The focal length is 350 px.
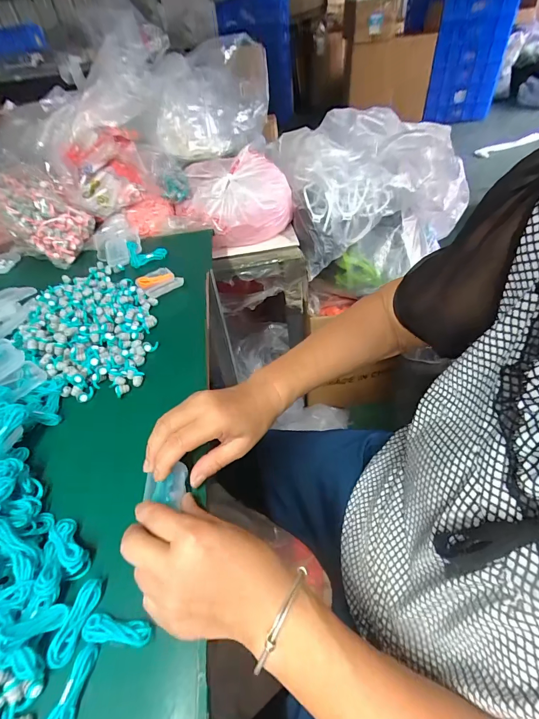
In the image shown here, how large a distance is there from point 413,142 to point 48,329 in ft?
3.078

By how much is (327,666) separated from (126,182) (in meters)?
0.752

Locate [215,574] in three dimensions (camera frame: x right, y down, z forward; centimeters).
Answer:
(-3.5, 13.9, 22.3)

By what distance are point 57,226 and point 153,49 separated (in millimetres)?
481

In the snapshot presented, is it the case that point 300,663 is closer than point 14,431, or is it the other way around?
point 300,663

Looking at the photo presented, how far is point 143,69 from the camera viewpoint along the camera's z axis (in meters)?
0.826

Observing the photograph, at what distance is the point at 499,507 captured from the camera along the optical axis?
0.714 feet

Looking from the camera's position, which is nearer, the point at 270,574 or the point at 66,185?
the point at 270,574

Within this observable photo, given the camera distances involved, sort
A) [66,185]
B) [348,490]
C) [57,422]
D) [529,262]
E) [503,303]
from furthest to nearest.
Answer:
[66,185]
[348,490]
[57,422]
[503,303]
[529,262]

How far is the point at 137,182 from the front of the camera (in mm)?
692

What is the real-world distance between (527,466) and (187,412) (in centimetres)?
24.7

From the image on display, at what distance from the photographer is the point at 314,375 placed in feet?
1.233

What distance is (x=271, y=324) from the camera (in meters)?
1.070

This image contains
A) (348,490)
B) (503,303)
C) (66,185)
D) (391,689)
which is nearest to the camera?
(391,689)

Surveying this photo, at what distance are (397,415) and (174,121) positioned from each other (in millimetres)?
1056

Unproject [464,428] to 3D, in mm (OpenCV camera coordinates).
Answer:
(147, 52, 262)

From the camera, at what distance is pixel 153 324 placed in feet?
1.569

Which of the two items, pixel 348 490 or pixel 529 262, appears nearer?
pixel 529 262

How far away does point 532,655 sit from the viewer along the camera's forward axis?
0.611 feet

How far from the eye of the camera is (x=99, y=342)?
454 mm

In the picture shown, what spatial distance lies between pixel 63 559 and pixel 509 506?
0.317 metres

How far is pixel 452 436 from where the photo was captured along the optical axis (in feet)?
0.882

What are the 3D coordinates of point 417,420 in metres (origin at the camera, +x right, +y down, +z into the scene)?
(0.133, 0.055, 0.311)
